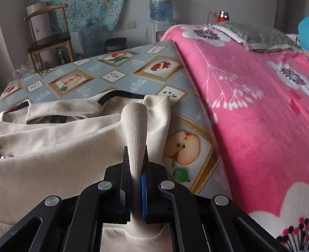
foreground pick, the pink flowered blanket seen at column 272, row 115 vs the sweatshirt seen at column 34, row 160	The sweatshirt
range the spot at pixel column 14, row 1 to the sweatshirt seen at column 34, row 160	204.3 cm
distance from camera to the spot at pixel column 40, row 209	5.5 cm
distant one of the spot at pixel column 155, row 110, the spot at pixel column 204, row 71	The spot at pixel column 204, row 71
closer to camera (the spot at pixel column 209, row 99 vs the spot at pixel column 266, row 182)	The spot at pixel column 266, row 182
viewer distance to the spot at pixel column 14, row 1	98.3 cm
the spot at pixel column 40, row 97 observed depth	43.2 cm
